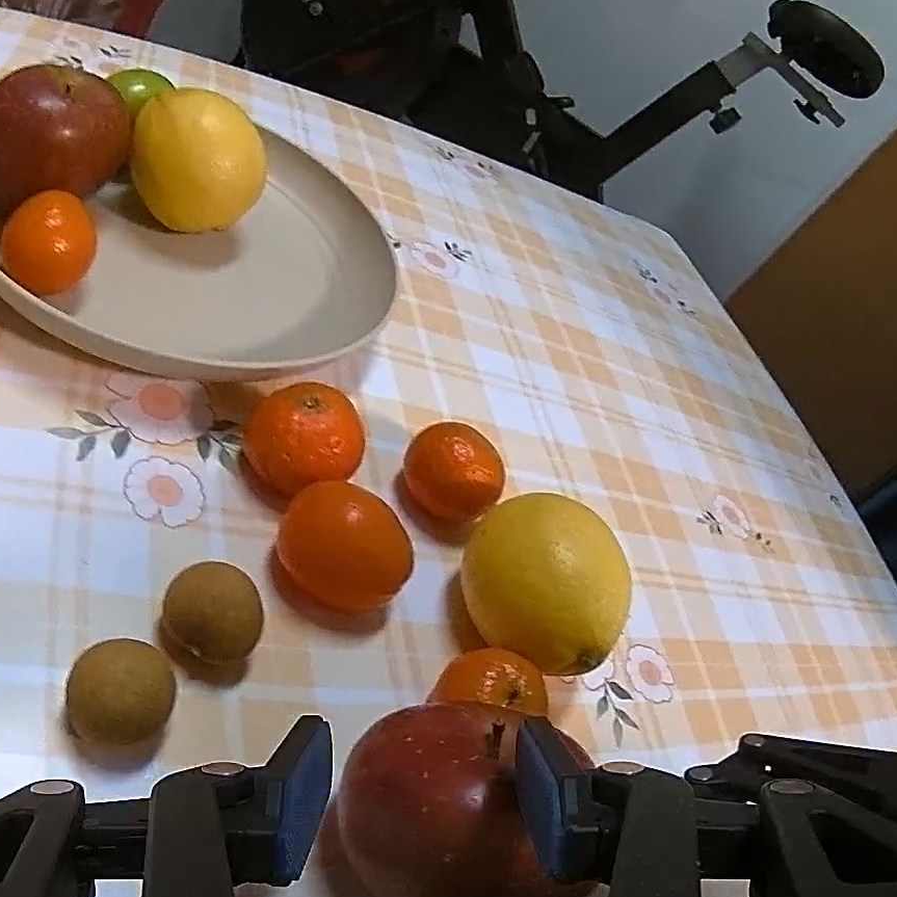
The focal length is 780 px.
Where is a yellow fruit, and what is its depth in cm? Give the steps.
Pixel: (542, 577)
Edge pixels: (468, 540), (625, 620)
Size in pixels = sqrt((625 - 468)^2 + (620 - 540)^2) = 176 px
Physical size ≈ 5.6 cm
Depth = focal length * physical size / size in pixels = 780 * 5.6 / 176 = 24.8 cm
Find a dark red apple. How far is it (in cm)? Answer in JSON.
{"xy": [432, 830], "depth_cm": 15.1}
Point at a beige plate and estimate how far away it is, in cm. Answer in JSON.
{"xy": [270, 296], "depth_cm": 30.8}
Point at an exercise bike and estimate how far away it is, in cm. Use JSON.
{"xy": [358, 5], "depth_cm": 114.4}
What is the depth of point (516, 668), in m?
0.230
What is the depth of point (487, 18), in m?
1.088
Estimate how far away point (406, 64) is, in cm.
118.6
